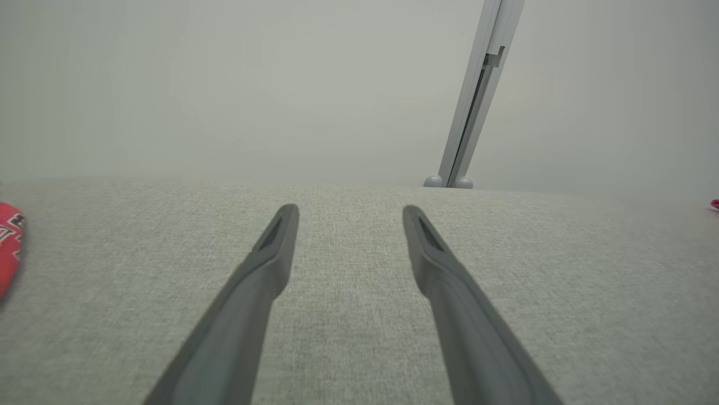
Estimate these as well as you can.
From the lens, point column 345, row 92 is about 506 mm away.
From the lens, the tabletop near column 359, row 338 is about 130 mm away.
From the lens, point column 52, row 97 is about 477 mm away.
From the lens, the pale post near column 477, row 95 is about 536 mm away.
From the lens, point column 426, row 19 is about 453 mm away.
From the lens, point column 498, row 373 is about 52 mm away.
